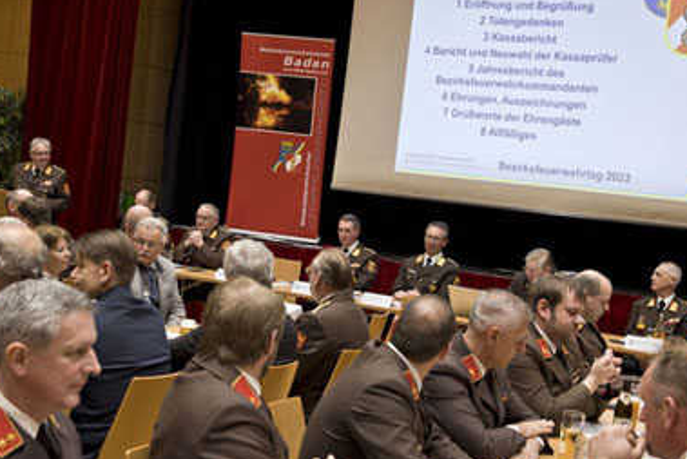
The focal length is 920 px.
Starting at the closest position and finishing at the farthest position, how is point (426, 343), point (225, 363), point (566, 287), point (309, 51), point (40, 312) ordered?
point (40, 312) → point (225, 363) → point (426, 343) → point (566, 287) → point (309, 51)

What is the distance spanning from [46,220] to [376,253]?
4358mm

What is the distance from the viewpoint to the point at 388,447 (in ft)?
8.78

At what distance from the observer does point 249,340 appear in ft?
8.02

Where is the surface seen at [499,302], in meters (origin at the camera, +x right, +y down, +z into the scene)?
(0.55, 0.26, 3.25)

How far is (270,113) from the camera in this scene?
9906 mm

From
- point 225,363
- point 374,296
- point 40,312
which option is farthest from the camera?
point 374,296

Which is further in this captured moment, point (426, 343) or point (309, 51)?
point (309, 51)

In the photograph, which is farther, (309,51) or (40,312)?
(309,51)

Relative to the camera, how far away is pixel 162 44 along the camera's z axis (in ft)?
35.5

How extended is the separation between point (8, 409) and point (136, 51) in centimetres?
894

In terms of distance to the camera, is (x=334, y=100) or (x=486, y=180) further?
(x=334, y=100)

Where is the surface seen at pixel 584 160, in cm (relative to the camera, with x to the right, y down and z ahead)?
(220, -63, 829)

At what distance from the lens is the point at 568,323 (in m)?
4.33

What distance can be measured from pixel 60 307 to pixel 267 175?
7850mm

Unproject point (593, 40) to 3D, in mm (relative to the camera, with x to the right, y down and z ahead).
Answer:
(2263, -1705, 8198)

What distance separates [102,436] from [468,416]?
4.61ft

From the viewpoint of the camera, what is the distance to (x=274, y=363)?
4.08 metres

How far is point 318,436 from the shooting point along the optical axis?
9.26 ft

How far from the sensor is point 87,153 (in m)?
10.2

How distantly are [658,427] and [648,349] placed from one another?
14.9ft

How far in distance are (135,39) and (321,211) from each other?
283 centimetres

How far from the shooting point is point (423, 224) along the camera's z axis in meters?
9.94
